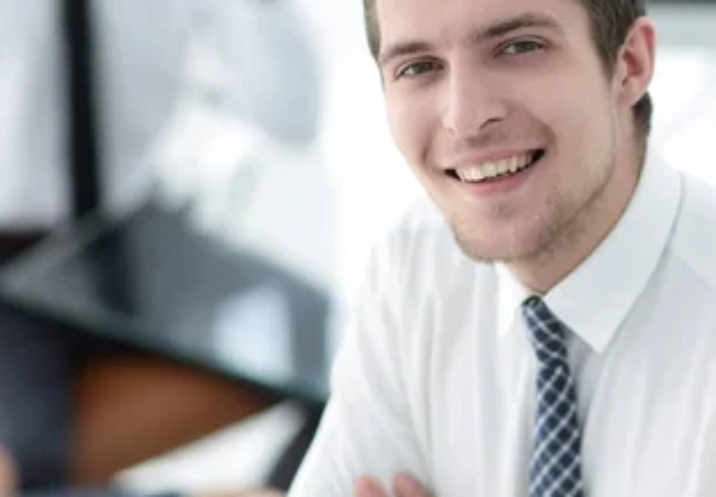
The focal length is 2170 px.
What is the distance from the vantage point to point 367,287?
5.50 ft

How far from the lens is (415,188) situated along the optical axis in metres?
2.71

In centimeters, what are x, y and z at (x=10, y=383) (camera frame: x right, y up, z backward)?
(-42, -16, -262)

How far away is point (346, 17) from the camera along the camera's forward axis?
153 inches

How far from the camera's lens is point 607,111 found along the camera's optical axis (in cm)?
147

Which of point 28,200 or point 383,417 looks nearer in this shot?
point 383,417

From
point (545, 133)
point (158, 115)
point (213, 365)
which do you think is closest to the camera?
point (545, 133)

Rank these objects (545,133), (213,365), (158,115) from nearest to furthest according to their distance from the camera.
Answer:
(545,133) < (213,365) < (158,115)

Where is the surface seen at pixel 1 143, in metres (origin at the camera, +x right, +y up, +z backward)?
(-0.48, 0.14, -2.89)

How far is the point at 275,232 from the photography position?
8.86ft

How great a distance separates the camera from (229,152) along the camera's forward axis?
288 centimetres

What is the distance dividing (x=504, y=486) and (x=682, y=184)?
0.26 m

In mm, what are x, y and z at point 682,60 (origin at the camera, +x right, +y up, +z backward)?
(437, 252, -2916)

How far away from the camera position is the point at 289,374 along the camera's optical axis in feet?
8.00

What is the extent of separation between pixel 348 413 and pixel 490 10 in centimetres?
40

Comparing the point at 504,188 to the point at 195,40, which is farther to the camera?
the point at 195,40

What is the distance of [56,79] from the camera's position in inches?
114

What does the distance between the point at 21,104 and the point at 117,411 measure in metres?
0.49

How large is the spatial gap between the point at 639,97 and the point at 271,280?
3.72 ft

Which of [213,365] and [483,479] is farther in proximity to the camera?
[213,365]

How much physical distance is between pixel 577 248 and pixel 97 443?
118 cm

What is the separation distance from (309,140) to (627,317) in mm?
1314

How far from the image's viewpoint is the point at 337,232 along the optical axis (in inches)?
105
